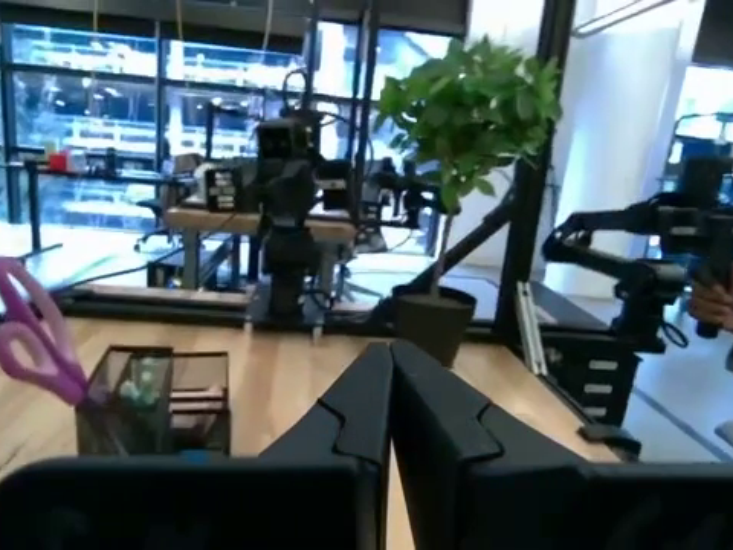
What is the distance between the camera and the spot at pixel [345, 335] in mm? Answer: 780 millimetres
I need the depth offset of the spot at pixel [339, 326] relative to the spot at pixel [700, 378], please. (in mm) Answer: -2416 millimetres
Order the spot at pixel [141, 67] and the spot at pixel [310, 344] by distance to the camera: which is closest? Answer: the spot at pixel [310, 344]
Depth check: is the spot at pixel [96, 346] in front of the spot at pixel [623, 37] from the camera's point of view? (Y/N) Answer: Y
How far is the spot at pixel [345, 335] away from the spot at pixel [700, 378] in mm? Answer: 3288 millimetres
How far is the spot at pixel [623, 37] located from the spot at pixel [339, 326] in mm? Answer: 3923 millimetres
